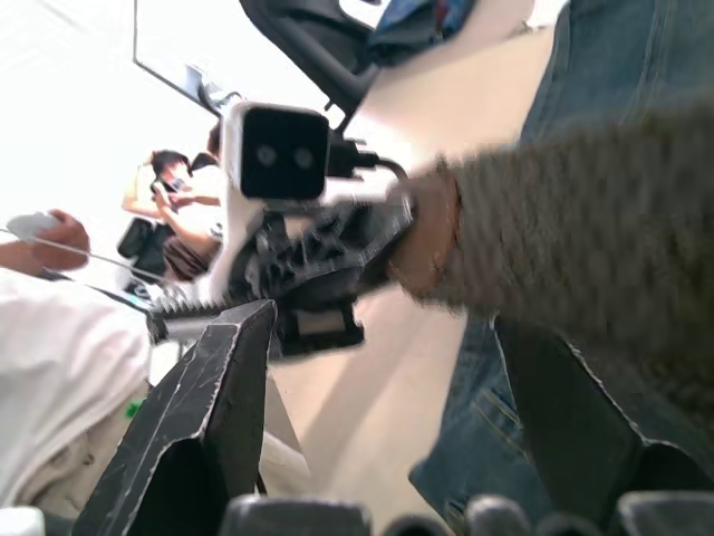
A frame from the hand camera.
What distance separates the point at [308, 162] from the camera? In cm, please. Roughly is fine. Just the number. 20
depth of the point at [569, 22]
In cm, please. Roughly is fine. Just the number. 32
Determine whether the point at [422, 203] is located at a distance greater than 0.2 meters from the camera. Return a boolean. False
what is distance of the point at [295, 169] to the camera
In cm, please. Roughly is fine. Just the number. 20
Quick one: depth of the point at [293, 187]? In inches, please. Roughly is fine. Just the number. 8
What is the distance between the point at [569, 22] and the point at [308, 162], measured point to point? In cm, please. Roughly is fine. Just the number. 25
